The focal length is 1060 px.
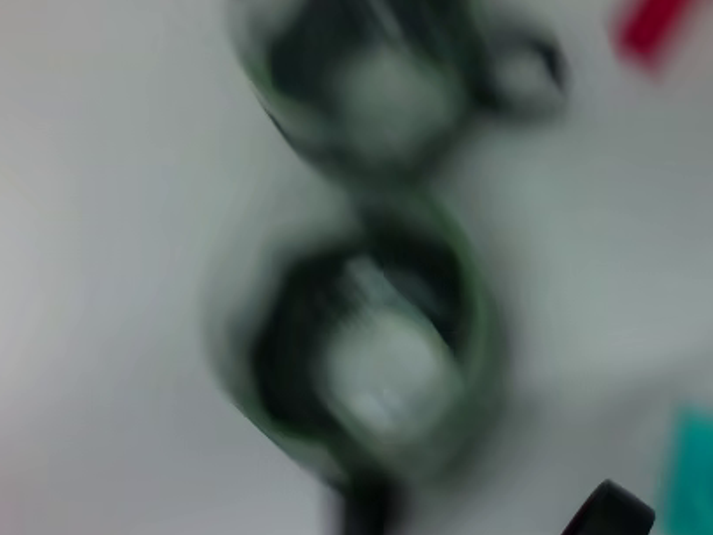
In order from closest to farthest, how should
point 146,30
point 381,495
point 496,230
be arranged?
point 381,495 < point 496,230 < point 146,30

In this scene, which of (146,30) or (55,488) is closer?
(55,488)

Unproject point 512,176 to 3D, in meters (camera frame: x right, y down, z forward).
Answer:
(0.051, -0.030, 0.342)

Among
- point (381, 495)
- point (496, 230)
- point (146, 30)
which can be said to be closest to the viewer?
point (381, 495)

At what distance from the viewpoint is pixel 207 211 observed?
367 mm

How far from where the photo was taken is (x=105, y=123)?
1.289 ft

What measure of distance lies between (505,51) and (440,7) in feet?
0.093

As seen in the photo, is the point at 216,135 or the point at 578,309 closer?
the point at 578,309

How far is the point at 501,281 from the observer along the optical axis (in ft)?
1.079

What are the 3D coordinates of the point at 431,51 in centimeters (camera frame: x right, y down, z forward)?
(2.5, -7.0, 34.4)

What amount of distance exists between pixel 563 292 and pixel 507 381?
0.033m

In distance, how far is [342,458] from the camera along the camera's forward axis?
275 millimetres

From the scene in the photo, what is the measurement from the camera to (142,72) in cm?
39.9

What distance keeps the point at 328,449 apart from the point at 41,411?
12.5 centimetres

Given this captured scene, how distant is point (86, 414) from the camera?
0.349 m

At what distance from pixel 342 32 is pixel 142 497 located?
0.530 feet

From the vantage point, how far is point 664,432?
0.299m

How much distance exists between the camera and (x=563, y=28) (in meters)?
0.360

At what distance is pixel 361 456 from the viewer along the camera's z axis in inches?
10.75

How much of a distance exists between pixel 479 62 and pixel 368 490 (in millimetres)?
140

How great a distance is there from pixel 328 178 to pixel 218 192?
0.040m

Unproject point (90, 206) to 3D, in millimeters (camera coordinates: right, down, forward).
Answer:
(-94, -22, 380)
